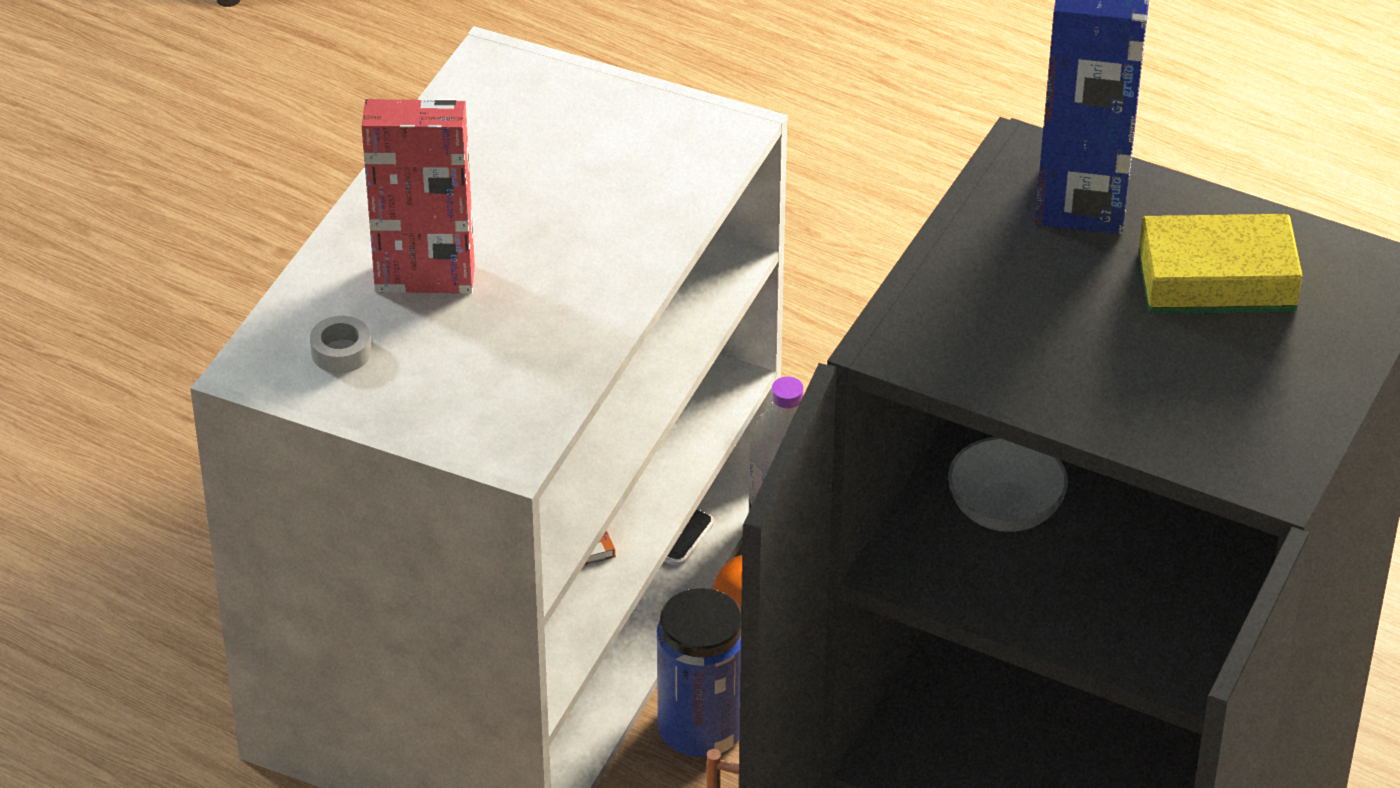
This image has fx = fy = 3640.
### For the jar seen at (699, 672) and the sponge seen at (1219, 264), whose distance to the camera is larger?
The jar

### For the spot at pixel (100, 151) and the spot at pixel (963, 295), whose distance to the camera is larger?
The spot at pixel (100, 151)

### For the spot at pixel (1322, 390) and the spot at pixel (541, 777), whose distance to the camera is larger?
The spot at pixel (541, 777)

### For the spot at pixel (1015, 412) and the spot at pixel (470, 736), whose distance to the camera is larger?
The spot at pixel (470, 736)

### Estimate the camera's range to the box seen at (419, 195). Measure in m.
Around 3.05 metres

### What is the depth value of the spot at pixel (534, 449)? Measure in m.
Around 2.99 metres

